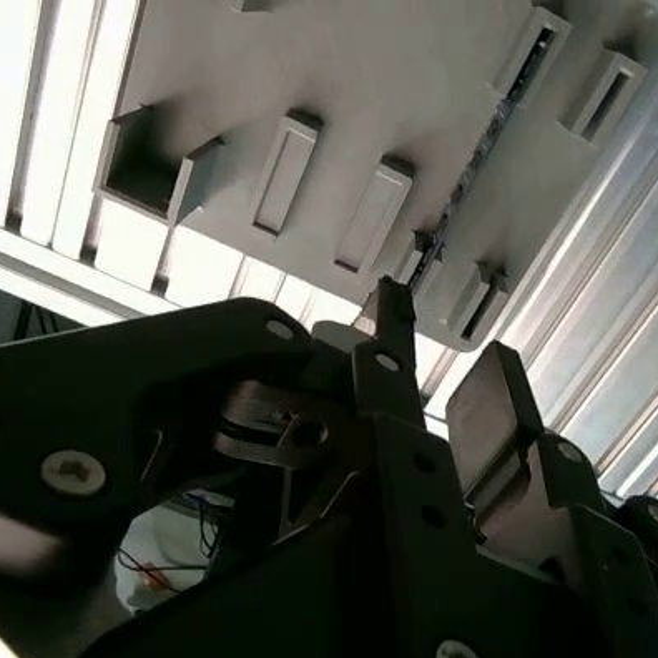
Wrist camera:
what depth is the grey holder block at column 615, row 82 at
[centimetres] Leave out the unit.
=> 26.9
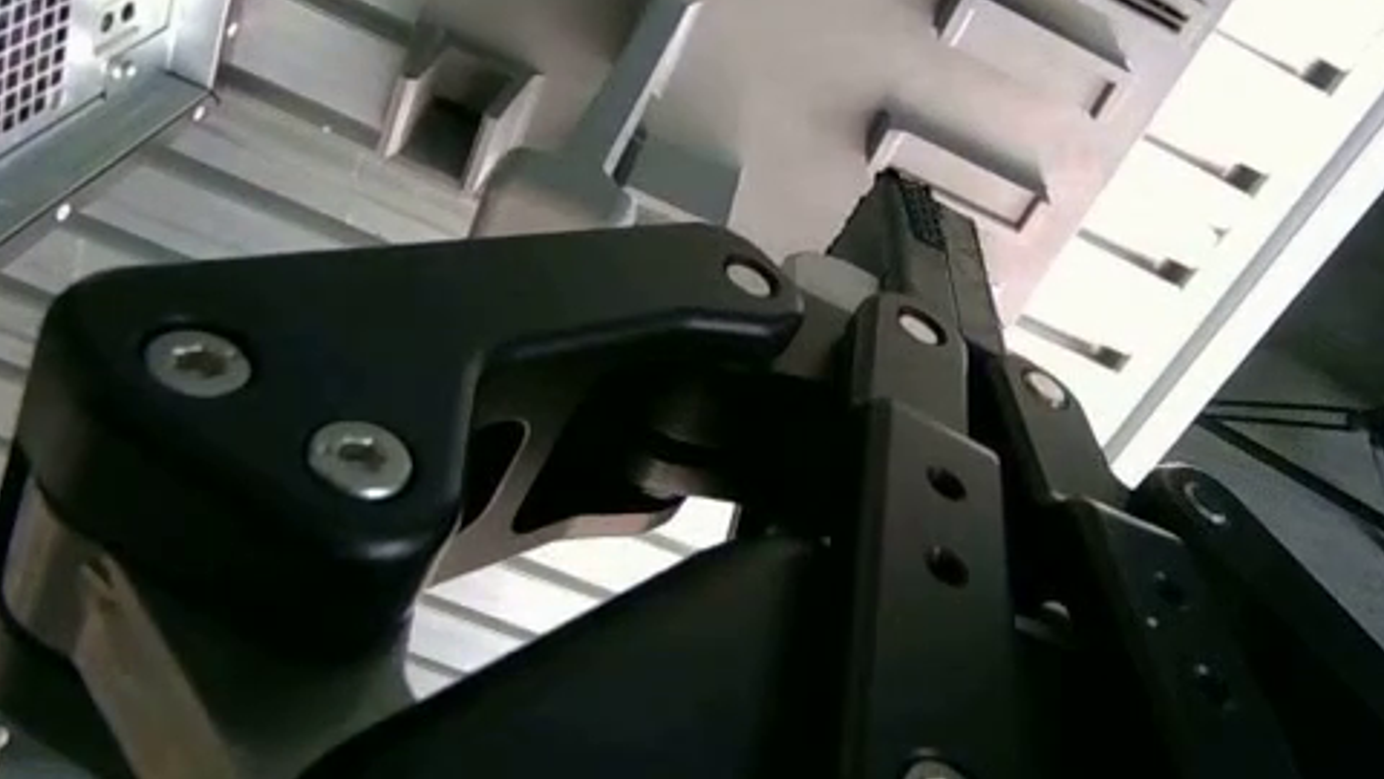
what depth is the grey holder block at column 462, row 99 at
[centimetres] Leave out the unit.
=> 35.2
